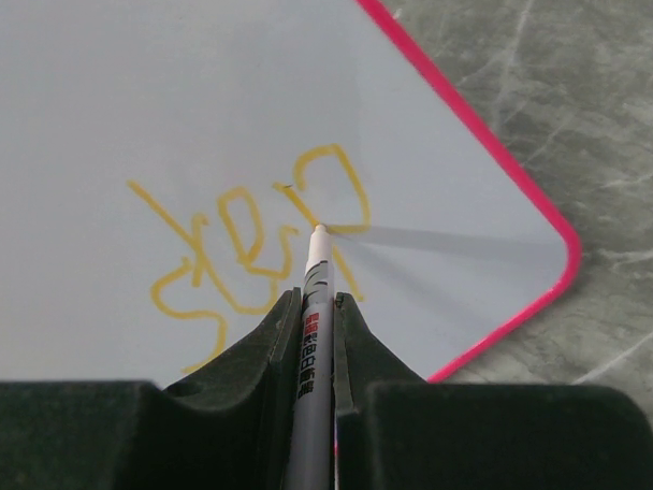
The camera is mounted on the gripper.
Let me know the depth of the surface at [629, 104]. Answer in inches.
8.5 in.
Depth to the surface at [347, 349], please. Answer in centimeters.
I'd say 9.6 cm.
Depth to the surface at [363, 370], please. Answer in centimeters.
Roughly 8.5 cm from the viewpoint.
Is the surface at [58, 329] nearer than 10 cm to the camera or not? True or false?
False.
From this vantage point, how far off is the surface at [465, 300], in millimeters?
Maybe 199 mm.
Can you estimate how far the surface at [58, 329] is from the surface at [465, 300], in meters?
Best guess: 0.178 m.
